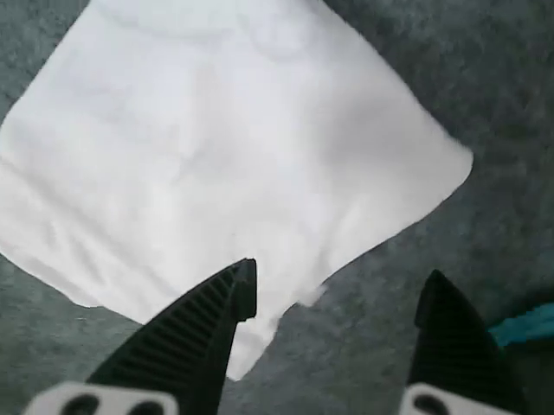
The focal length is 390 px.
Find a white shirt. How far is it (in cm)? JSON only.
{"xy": [217, 156], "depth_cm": 18.4}
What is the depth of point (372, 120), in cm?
17.8
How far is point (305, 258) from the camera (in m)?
0.20
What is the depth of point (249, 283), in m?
0.12
